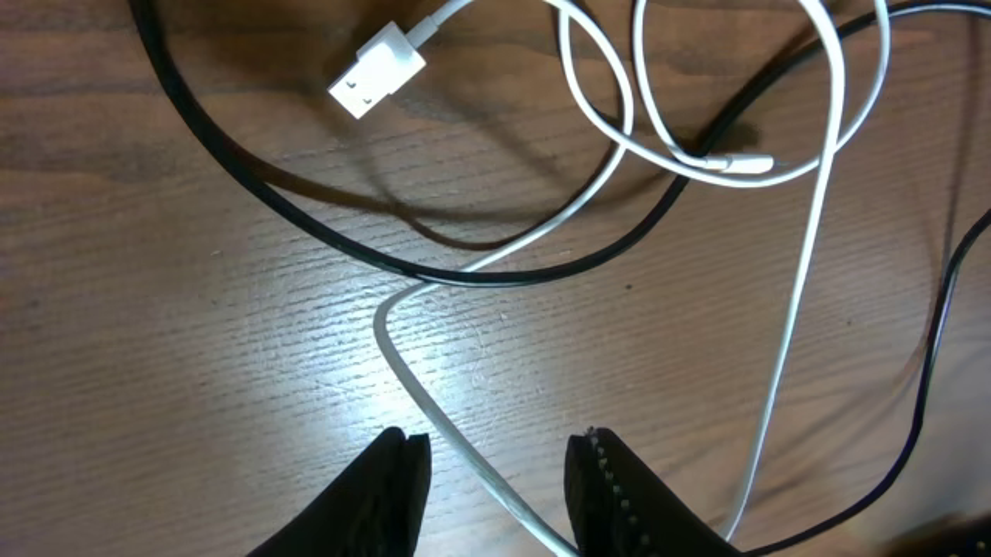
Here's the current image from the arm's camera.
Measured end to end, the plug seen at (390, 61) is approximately 25 millimetres.
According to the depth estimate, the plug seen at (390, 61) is 137 millimetres from the camera.
